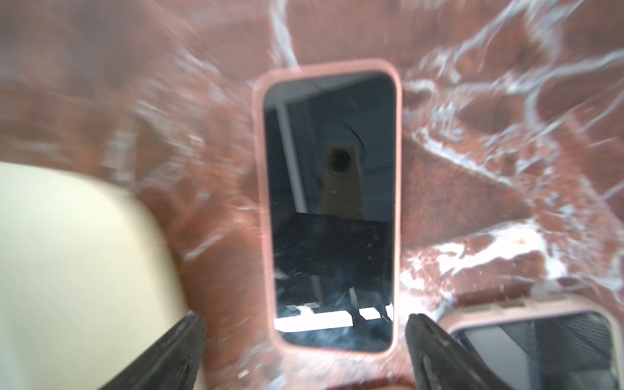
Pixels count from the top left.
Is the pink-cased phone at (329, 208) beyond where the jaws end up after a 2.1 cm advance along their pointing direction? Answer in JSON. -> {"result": true}
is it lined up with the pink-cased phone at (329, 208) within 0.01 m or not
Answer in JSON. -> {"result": false}
